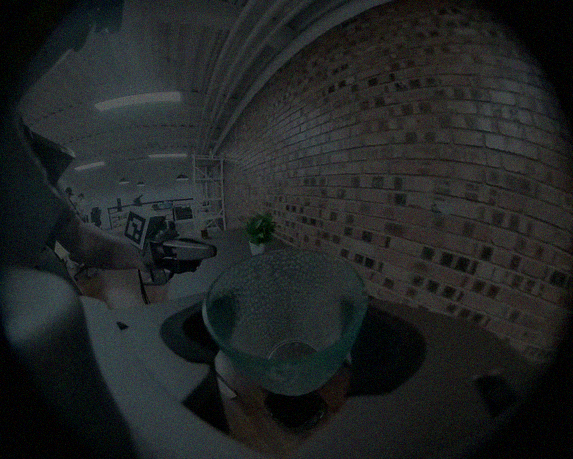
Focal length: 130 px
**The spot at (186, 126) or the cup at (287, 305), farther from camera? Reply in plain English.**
Ranking the spot at (186, 126) and the cup at (287, 305) by depth, the farther comes out as the spot at (186, 126).

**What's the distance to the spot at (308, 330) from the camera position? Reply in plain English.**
The camera is separated from the spot at (308, 330) by 9.8 centimetres.

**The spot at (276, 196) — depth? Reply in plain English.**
Looking through the camera, the spot at (276, 196) is about 110.4 centimetres away.

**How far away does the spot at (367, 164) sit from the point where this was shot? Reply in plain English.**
From the lens, the spot at (367, 164) is about 49.9 centimetres away.

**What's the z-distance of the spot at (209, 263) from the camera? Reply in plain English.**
The spot at (209, 263) is at a depth of 75.0 centimetres.

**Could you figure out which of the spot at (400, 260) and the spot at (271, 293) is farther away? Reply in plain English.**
Between the spot at (400, 260) and the spot at (271, 293), the object deeper in the scene is the spot at (400, 260).

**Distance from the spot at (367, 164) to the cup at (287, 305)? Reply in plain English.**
The cup at (287, 305) and the spot at (367, 164) are 62.4 centimetres apart.

